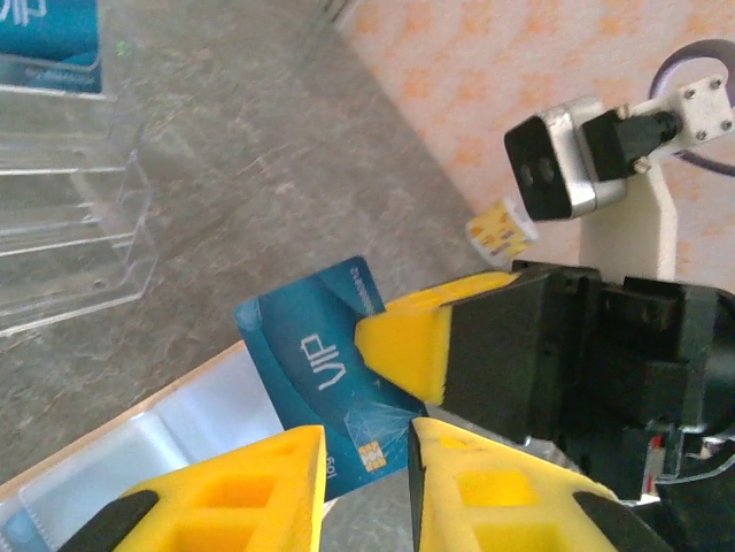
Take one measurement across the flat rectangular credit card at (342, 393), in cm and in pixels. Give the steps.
Real size ≈ 8.3 cm
Opposite edges: (296, 281), (378, 478)
Size in pixels = √((378 − 296)² + (478 − 281)²) = 213 px
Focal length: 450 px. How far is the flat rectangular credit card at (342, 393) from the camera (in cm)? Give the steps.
Depth = focal length × real size ÷ size in pixels = 450 × 8.3 ÷ 213 = 17.5 cm
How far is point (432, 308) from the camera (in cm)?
15.3
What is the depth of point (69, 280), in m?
0.22
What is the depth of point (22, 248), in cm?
21.6
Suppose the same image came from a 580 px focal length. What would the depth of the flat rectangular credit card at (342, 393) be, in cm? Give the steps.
Depth = focal length × real size ÷ size in pixels = 580 × 8.3 ÷ 213 = 22.6 cm
